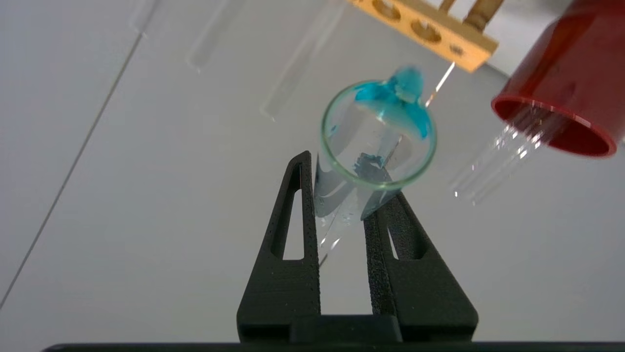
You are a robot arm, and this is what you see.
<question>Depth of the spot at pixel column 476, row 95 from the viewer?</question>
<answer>~40 cm.</answer>
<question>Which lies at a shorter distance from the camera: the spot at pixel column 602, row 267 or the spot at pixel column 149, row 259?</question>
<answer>The spot at pixel column 602, row 267.</answer>
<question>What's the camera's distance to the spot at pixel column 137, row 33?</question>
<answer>~46 cm.</answer>
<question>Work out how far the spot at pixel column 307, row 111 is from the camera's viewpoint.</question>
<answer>~43 cm.</answer>
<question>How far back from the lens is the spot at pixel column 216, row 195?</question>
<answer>~46 cm.</answer>
